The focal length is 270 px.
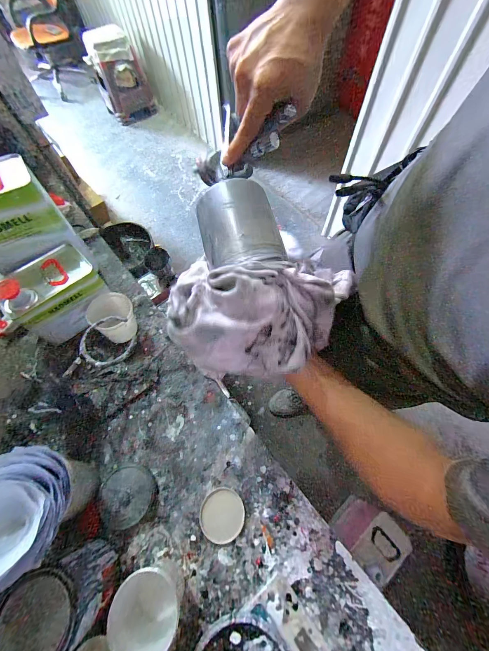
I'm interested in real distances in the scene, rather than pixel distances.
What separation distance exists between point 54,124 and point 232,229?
2605 mm

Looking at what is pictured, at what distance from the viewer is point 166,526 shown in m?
0.508

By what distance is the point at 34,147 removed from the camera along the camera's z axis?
0.833 m

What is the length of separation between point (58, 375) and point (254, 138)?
630 mm

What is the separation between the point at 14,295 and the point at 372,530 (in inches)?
43.75

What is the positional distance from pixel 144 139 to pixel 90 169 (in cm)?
51.1

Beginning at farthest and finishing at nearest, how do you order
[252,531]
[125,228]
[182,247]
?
[182,247] → [125,228] → [252,531]

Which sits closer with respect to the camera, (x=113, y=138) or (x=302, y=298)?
(x=302, y=298)

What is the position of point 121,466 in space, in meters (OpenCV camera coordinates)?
(-0.237, 0.266, 0.536)

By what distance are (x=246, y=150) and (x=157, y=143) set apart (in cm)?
217.0

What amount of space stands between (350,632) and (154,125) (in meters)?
2.782

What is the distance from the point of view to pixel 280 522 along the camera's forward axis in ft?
1.656

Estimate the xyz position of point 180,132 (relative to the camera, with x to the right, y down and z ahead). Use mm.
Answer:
(-499, -1512, 1932)

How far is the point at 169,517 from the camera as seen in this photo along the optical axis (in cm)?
51.3

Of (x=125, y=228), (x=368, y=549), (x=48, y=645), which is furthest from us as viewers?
(x=125, y=228)

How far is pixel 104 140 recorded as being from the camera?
6.407ft

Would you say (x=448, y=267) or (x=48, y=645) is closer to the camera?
(x=448, y=267)

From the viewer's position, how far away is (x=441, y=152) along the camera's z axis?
0.207 metres

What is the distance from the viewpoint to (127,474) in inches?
20.81

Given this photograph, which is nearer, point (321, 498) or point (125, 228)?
point (321, 498)

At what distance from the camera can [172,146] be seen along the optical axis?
75.82 inches

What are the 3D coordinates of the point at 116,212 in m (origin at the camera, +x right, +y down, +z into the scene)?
(-0.832, -0.743, 1.655)

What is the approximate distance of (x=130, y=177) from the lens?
1.815 metres
